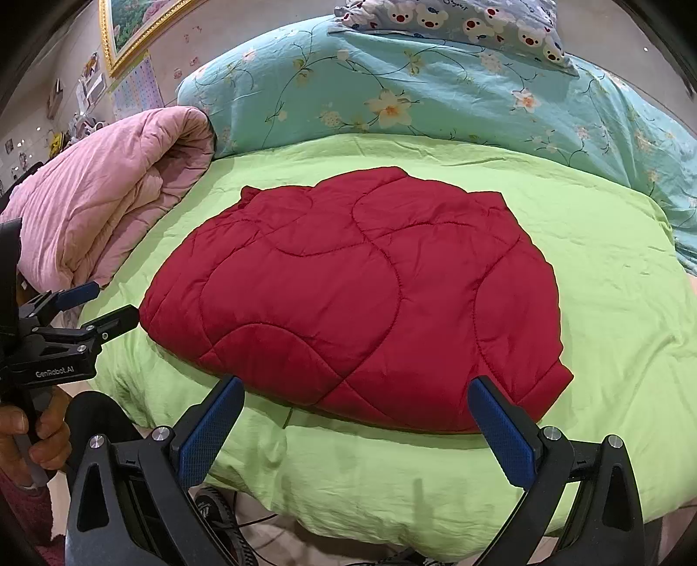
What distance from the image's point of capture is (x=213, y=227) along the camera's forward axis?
34.2 cm

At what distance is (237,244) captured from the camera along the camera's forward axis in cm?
28.9

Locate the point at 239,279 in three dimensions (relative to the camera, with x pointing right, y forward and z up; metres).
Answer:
(-0.111, 0.248, 0.019)

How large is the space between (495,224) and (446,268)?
11.2cm

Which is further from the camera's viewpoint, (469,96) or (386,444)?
(469,96)

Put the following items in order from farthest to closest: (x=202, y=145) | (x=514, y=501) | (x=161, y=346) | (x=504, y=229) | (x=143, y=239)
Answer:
1. (x=202, y=145)
2. (x=143, y=239)
3. (x=161, y=346)
4. (x=504, y=229)
5. (x=514, y=501)

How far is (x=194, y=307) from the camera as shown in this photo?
0.825 feet

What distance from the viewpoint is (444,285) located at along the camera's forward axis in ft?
0.680

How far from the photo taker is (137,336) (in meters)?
0.333

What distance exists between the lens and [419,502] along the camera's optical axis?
0.542 ft

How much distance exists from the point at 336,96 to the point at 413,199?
1.419 feet

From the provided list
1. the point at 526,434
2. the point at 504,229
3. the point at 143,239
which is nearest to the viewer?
the point at 526,434

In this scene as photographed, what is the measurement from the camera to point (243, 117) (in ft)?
1.904

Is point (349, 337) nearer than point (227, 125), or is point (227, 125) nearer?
point (349, 337)

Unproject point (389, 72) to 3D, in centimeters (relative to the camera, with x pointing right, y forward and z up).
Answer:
(7.8, 42.8, 49.0)

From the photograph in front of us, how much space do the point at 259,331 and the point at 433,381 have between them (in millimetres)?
144

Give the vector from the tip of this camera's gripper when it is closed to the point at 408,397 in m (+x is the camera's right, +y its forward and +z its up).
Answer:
(0.038, 0.051, -0.033)

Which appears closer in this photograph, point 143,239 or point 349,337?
point 349,337

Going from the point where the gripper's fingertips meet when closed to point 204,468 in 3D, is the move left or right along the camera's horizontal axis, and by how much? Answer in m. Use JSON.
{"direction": "left", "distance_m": 0.054}

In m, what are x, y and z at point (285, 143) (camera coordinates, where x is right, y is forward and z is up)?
(-0.186, 0.638, 0.428)

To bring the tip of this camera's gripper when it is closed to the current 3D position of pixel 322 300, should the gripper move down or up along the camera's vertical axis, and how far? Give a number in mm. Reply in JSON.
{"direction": "up", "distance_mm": 35}

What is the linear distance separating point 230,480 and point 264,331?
18.4cm

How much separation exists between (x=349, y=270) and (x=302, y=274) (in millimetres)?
41

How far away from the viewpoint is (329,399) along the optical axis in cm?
20.6

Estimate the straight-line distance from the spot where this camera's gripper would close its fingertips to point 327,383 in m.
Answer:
0.081

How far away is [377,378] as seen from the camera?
0.188m

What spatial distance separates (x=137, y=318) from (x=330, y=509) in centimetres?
22.3
